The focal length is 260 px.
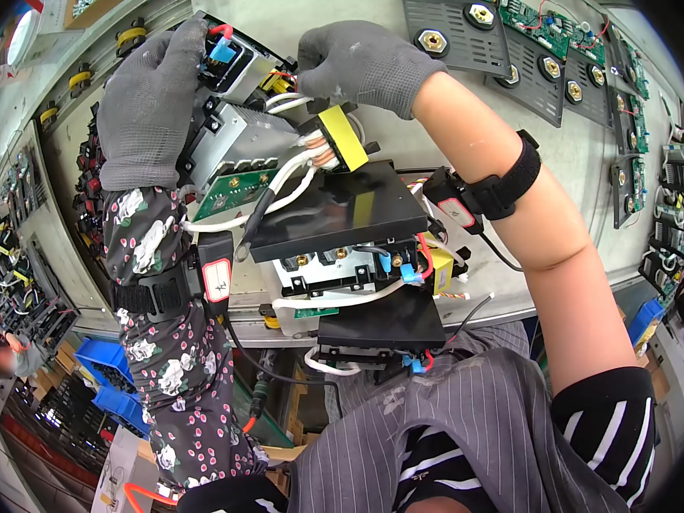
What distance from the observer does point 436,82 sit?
0.140 m

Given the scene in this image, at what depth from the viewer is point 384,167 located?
0.286 metres

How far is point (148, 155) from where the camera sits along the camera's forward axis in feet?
0.386

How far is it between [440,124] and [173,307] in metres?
0.227

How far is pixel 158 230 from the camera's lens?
0.448 feet

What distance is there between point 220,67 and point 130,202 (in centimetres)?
10.2

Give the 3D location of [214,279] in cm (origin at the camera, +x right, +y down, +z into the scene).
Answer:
(-10.1, 1.8, 19.2)

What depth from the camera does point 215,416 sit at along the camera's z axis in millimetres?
162

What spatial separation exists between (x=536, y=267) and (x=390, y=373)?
0.860 feet

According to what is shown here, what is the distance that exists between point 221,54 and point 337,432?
315mm

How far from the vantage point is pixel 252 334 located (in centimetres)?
47.0

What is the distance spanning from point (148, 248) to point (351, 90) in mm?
174

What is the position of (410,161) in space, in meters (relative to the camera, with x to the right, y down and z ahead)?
(0.082, -0.113, 0.290)

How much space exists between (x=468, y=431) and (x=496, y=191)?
0.604ft

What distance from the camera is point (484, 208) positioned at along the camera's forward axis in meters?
0.184

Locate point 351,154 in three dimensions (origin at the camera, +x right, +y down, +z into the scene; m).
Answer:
(0.010, -0.095, 0.233)

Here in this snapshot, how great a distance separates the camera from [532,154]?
15.1 cm

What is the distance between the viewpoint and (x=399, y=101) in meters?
0.152
